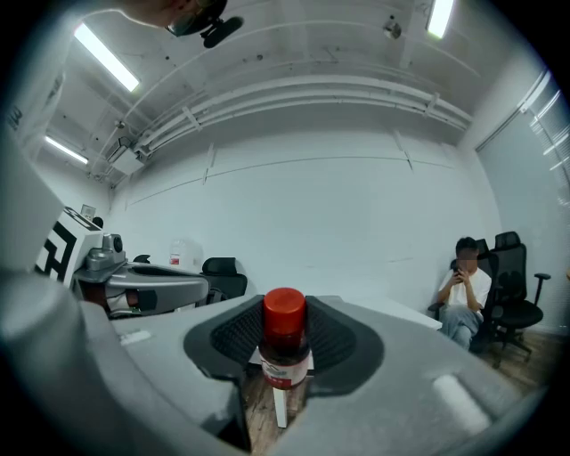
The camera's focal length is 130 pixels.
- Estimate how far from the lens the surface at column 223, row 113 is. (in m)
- 1.220 m from the camera.
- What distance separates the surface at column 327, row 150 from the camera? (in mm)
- Depth: 1356 mm.
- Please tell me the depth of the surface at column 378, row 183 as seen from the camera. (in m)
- That's 1.179 m.
